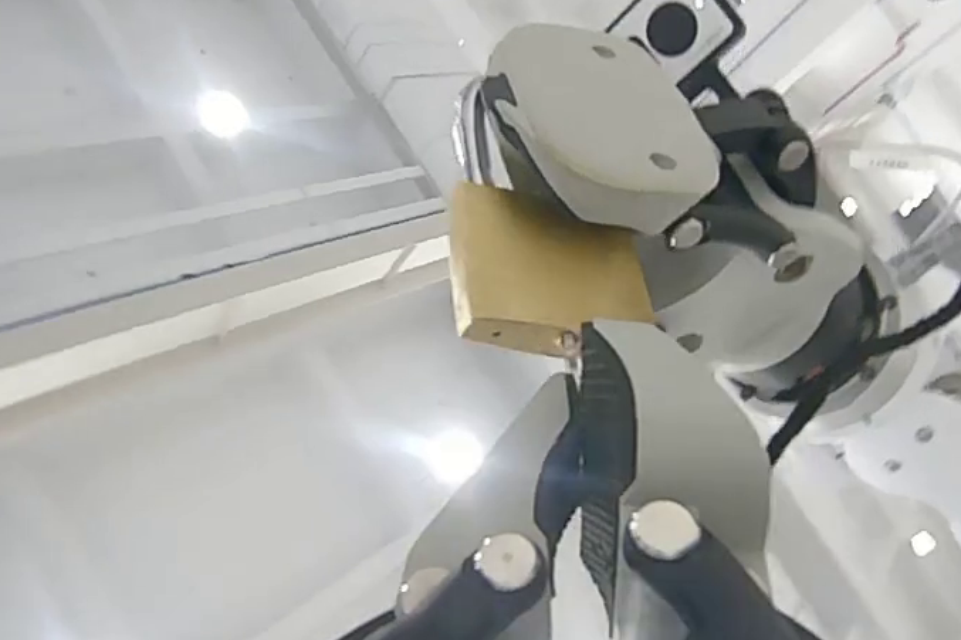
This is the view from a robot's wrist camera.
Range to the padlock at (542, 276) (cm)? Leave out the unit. 13.1
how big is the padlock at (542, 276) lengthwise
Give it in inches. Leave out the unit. 1.7
